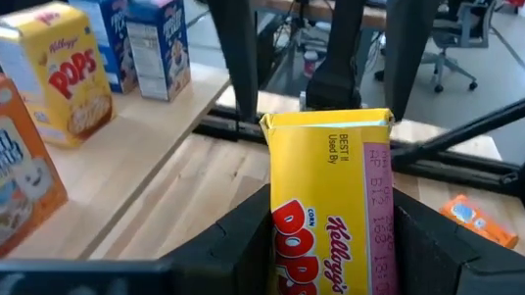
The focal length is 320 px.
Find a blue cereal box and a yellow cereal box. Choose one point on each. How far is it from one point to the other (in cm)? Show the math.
Blue cereal box: at (157, 24), depth ≈ 35.4 cm
Yellow cereal box: at (41, 38), depth ≈ 27.3 cm
Offset in the image plane ≈ 7.7 cm
Depth offset = 35.4 - 27.3 = 8.1 cm
Distance = sqrt(offset in the image plane^2 + depth offset^2) = sqrt(7.7^2 + 8.1^2) = 11.2 cm
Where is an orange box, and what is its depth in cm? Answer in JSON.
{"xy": [459, 210], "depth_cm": 35.2}
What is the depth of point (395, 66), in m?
0.127
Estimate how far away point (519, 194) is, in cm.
55.9
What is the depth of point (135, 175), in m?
0.314
